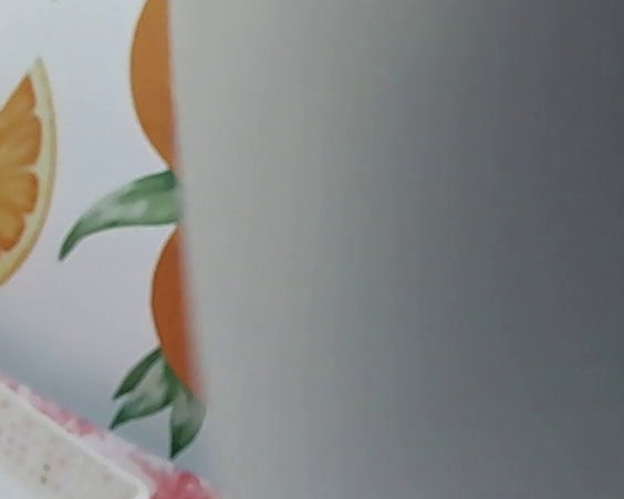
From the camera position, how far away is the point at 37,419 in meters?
0.620

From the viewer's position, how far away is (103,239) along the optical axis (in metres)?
0.782

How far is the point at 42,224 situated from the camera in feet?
2.585

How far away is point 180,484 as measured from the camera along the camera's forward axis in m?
0.755

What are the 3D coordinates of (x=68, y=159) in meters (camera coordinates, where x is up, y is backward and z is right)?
(0.093, -0.763, -0.263)

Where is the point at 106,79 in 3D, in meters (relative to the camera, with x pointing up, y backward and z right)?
(0.171, -0.733, -0.214)

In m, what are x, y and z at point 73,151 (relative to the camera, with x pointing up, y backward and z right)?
(0.101, -0.760, -0.256)

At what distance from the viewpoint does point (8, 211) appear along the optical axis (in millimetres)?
790

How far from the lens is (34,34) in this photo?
73.0cm

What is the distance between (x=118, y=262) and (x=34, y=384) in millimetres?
205

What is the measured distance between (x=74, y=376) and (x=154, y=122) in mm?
314

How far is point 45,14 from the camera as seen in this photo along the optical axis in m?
0.723

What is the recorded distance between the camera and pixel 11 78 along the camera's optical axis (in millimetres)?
747

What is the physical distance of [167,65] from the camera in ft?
2.367
